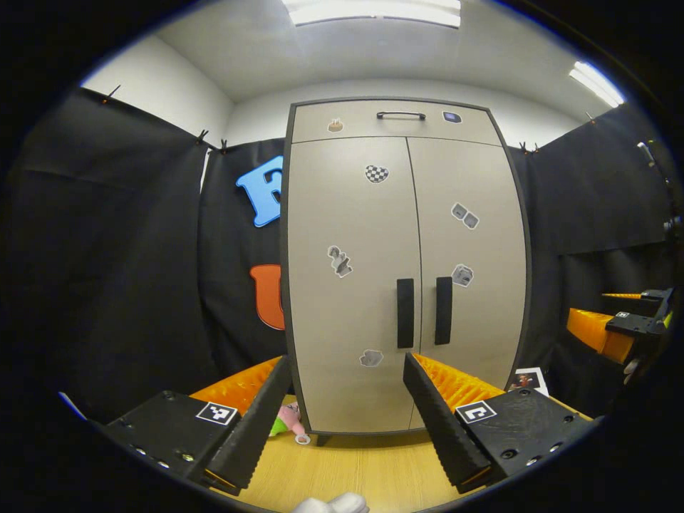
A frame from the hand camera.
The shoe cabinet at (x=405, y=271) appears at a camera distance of 17 inches.
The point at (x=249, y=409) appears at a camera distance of 3 inches.
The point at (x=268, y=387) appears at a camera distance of 4 inches.
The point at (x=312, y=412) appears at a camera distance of 17 inches.
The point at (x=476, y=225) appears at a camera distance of 16 inches.
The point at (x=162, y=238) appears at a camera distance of 27 inches.
